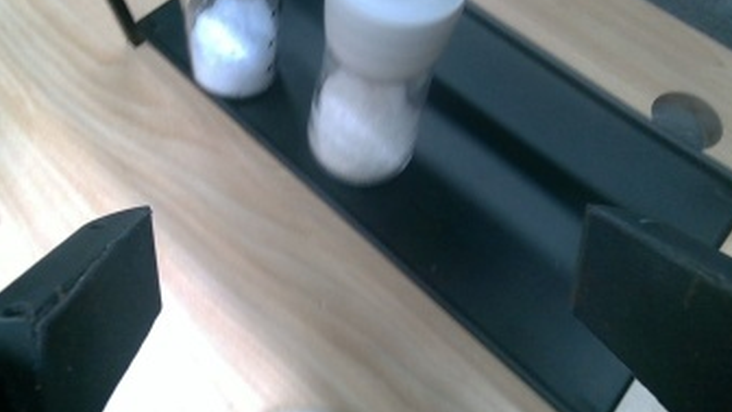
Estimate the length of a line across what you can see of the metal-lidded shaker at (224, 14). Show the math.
Actual size ≈ 5.8 cm
Opposite edges: (181, 14), (279, 14)
Size in the image = 279 − 181 = 98 px
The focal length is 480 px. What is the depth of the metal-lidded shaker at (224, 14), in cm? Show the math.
Depth = focal length × actual size ÷ size in the image = 480 × 5.8 ÷ 98 = 28.4 cm
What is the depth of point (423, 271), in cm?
28.1
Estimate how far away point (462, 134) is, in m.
0.320
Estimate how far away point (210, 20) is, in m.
0.272
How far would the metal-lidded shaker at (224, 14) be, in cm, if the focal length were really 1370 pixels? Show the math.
Depth = focal length × actual size ÷ size in the image = 1370 × 5.8 ÷ 98 = 81.1 cm
